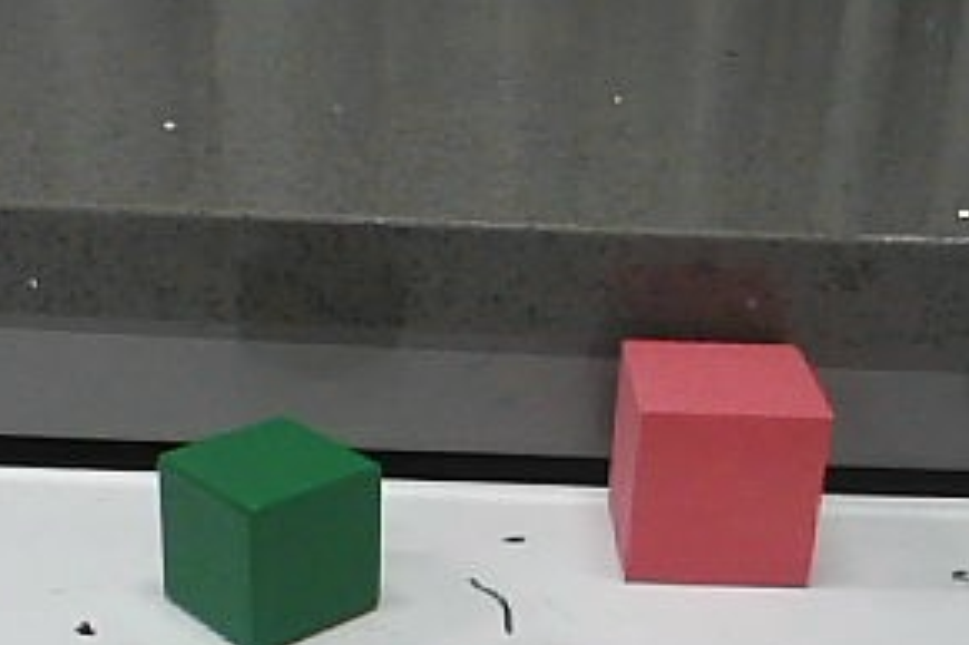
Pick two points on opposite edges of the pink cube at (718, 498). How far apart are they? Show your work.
Actual size ≈ 8.0 cm
Opposite edges: (715, 584), (725, 347)
Size in pixels = √((725 - 715)² + (584 - 347)²) = 237 px
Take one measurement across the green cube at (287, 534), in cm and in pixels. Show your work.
Actual size ≈ 6.4 cm
Opposite edges: (165, 541), (379, 530)
Size in pixels = √((379 - 165)² + (541 - 530)²) = 214 px
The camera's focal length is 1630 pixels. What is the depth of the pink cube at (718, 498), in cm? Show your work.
Depth = focal length · actual size / size in pixels = 1630 · 8.0 / 237 = 55.0 cm
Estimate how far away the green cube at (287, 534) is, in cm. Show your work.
Depth = focal length · actual size / size in pixels = 1630 · 6.4 / 214 = 48.7 cm
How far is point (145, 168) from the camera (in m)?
0.596
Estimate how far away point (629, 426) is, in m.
0.528
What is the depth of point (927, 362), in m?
0.575
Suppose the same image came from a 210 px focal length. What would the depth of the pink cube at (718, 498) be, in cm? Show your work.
Depth = focal length · actual size / size in pixels = 210 · 8.0 / 237 = 7.1 cm
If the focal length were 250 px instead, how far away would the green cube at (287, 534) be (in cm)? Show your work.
Depth = focal length · actual size / size in pixels = 250 · 6.4 / 214 = 7.5 cm
